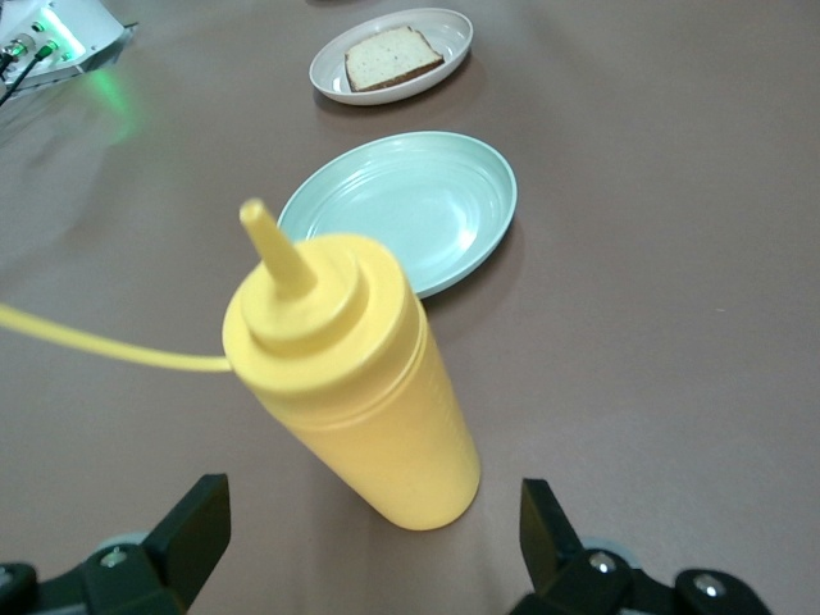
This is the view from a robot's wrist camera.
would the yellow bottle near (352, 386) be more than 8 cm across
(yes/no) No.
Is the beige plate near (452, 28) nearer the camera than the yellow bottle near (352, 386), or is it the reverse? yellow bottle
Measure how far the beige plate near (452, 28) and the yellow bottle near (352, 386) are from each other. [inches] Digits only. 22.8
